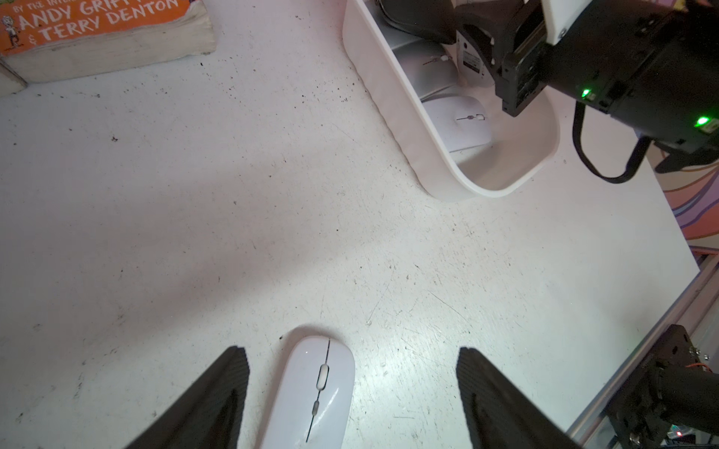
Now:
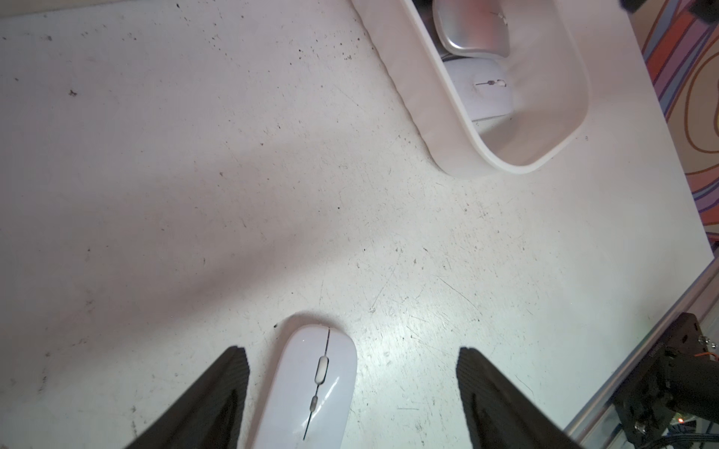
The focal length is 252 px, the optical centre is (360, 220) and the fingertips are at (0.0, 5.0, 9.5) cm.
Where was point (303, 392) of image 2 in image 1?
[305, 397]
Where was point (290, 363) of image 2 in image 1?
[294, 371]
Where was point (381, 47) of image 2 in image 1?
[372, 90]
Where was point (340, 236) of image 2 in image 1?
[339, 255]
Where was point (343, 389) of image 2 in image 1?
[343, 396]
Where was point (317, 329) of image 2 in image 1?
[318, 340]
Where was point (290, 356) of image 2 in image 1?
[293, 364]
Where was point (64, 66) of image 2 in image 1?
[108, 117]
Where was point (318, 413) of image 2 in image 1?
[320, 418]
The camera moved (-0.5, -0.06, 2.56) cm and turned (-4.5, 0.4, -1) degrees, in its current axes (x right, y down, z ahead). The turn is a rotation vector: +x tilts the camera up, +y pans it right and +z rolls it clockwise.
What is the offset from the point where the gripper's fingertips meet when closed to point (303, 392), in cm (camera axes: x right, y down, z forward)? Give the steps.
In image 1: (305, 397)
Lens distortion: small
With the camera's turn undone = (305, 397) rotated by (4.5, -0.4, 1) degrees = (303, 368)
Shift in y = 368 - 392 = -24 px
Pixels from centre = 368 - 220 = 148 px
Depth = (focal length × move down - pixels from centre × move ahead) / shift = (252 × (-0.06) - 148 × 2.56) / (-24) = (-15.12 - 378.88) / (-24) = -394 / (-24) = 16.4 cm
Right of the camera ≈ -3.7 cm
Down from the camera ≈ 10.5 cm
Offset = (right, down, depth) - fingertips = (-3.7, 10.5, 16.4) - (0.0, 5.0, 9.5) = (-3.7, 5.5, 6.9) cm
If I closed now, would that point be between the fingertips? no
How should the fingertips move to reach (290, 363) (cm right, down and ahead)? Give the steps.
In image 1: (294, 371)
Lens distortion: small
With the camera's turn undone = (294, 371) rotated by (4.5, -0.4, 1) degrees = (293, 344)
Shift in y = 344 - 363 = -19 px
Pixels from centre = 344 - 220 = 124 px
Depth = (focal length × move down - pixels from centre × move ahead) / shift = (252 × (-0.06) - 124 × 2.56) / (-19) = (-15.12 - 317.44) / (-19) = -332.56 / (-19) = 17.5 cm
Right of the camera ≈ -4.9 cm
Down from the camera ≈ 9.4 cm
Offset = (right, down, depth) - fingertips = (-4.9, 9.4, 17.5) - (0.0, 5.0, 9.5) = (-4.9, 4.4, 8.0) cm
If I closed now, would that point be between the fingertips? no
